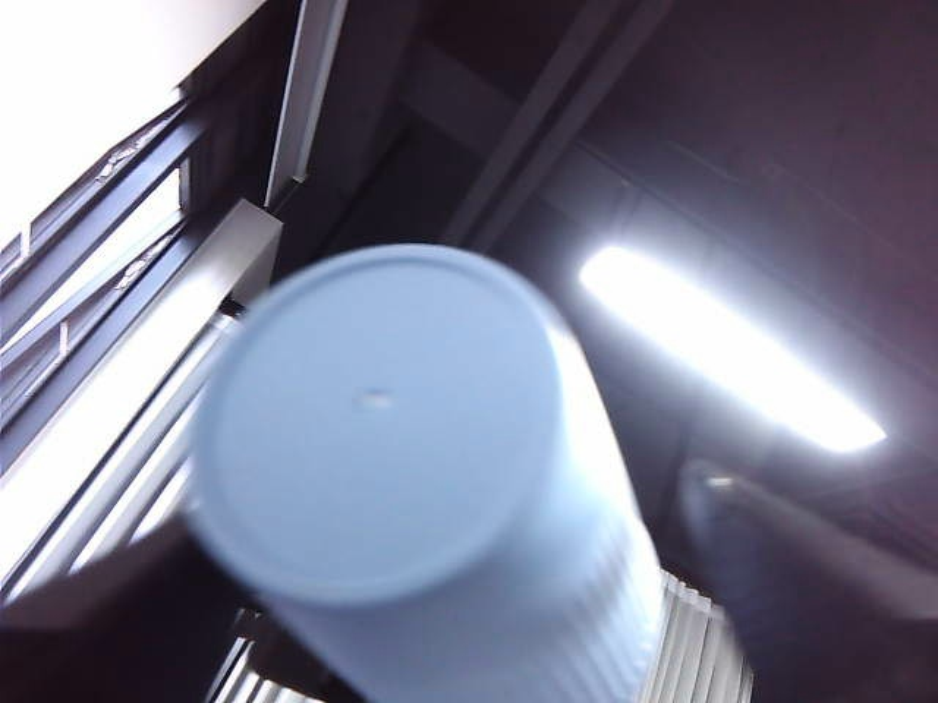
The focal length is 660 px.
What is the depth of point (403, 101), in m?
3.471
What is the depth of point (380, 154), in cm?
366.5
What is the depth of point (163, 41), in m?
1.477
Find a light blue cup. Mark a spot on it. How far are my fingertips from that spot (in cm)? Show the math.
Where the fingertips would meet: at (479, 486), depth ≈ 13.3 cm
Light blue cup: at (412, 482), depth ≈ 8.2 cm
Ahead = object depth − fingertip depth = 8.2 − 13.3 = -5.1 cm
Right of the fingertips ≈ -0.8 cm
Down from the fingertips ≈ -1.1 cm
Straight-line distance = √(ahead² + right² + down²) = √((-5.1)² + (-0.8)² + (-1.1)²) = 5.3 cm
